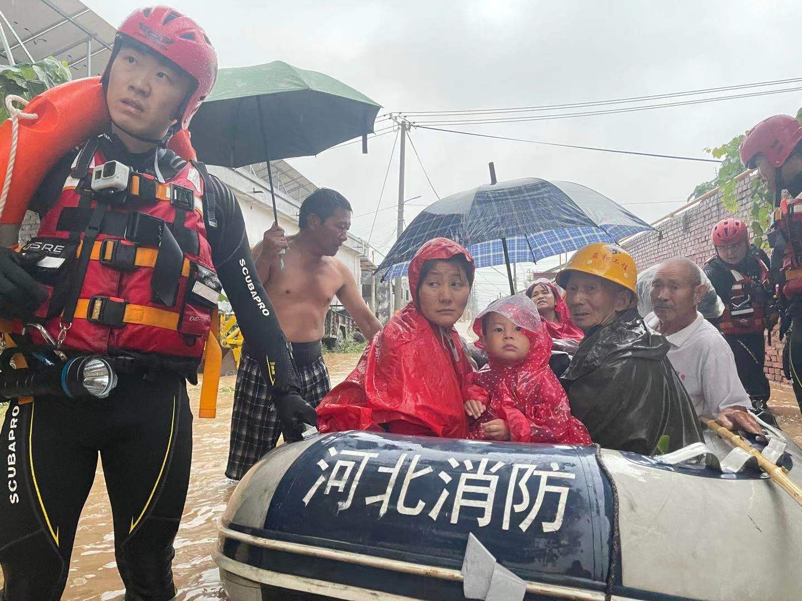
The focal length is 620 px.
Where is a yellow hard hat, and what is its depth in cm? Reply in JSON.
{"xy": [602, 265], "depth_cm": 208.7}
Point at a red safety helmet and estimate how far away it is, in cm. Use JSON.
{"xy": [173, 49], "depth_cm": 157.3}
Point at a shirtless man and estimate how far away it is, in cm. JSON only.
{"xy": [295, 317], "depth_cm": 279.4}
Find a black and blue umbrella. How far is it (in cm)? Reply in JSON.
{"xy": [517, 223], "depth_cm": 265.5}
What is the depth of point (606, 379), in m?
1.922
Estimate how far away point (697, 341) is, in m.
2.280
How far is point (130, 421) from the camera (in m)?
1.517
